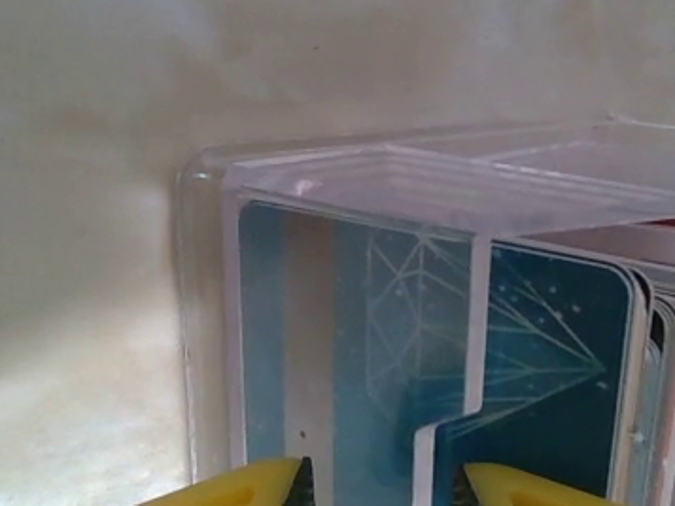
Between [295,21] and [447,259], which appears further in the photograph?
[295,21]

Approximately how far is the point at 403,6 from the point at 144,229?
0.055 m

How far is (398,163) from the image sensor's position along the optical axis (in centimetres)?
12.4

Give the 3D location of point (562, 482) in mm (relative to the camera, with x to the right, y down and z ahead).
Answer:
(26, 26, 84)

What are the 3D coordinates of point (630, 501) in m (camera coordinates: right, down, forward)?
(0.034, 0.029, 0.086)

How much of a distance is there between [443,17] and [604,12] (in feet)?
0.135

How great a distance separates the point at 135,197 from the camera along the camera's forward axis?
0.349 feet

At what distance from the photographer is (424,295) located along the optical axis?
0.088 metres

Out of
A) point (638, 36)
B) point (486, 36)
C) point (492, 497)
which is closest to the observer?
point (492, 497)

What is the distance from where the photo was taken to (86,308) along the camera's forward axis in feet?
0.352

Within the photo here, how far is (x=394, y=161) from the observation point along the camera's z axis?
12.5 cm

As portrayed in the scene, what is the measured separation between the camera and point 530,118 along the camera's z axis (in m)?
0.141

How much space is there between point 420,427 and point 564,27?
87 mm

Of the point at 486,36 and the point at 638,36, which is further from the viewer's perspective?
the point at 638,36

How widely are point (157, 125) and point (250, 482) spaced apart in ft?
0.166

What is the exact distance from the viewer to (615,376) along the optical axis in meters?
0.078

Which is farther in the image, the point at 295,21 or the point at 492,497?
the point at 295,21

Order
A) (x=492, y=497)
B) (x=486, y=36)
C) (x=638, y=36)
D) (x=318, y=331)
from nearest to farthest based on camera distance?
(x=492, y=497)
(x=318, y=331)
(x=486, y=36)
(x=638, y=36)

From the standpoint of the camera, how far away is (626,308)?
76 mm

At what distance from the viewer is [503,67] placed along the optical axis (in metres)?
0.135

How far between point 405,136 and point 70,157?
2.16 inches

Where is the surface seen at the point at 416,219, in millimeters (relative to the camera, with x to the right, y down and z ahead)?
(9, -4, 86)

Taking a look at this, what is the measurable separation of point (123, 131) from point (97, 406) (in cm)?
4.1
